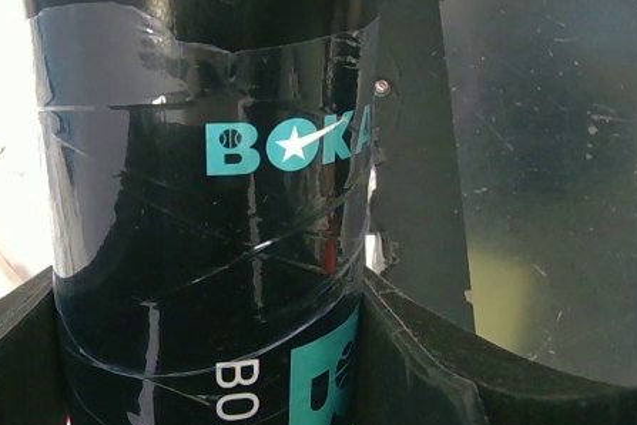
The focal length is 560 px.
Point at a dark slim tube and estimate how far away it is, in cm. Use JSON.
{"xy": [207, 86], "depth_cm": 7.8}
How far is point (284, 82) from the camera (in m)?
0.080
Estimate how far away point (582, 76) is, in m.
0.375
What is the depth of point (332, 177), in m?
0.090
